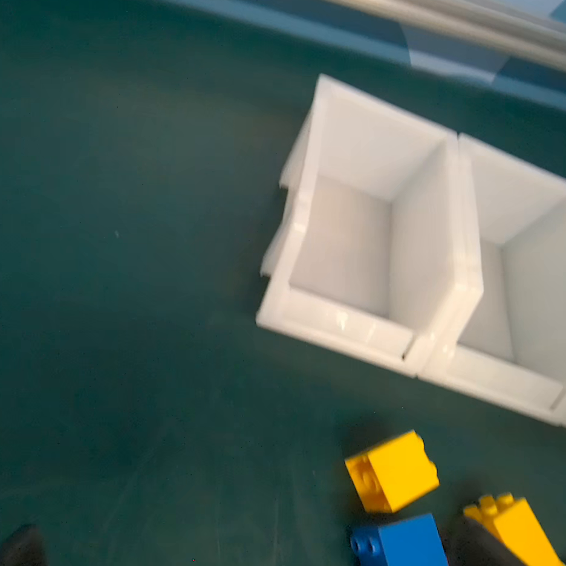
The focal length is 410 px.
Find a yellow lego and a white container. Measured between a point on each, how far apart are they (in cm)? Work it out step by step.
Yellow lego: at (392, 470), depth ≈ 24.4 cm
White container: at (372, 256), depth ≈ 35.2 cm
Offset across the image ≈ 12.8 cm
Depth offset = 35.2 − 24.4 = 10.8 cm
Total distance = √(offset across the image² + depth offset²) = √(12.8² + 10.8²) = 16.7 cm
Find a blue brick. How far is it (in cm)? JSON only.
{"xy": [400, 552], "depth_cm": 22.3}
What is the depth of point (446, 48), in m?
0.488
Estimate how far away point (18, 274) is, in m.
0.266
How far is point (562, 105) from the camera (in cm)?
55.7
